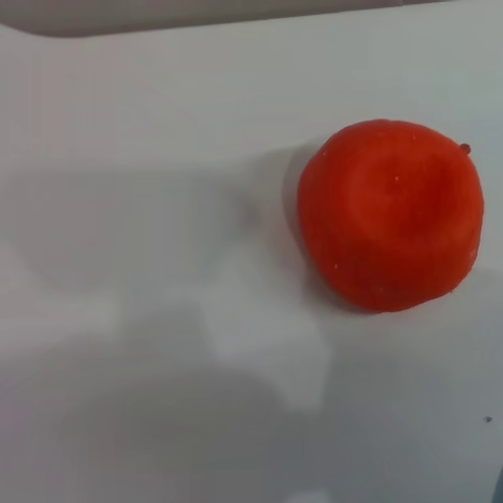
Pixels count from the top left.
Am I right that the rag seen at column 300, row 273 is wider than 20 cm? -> I can't tell, because I don't see any rag.
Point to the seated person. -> I don't see the seated person anywhere in the frame.
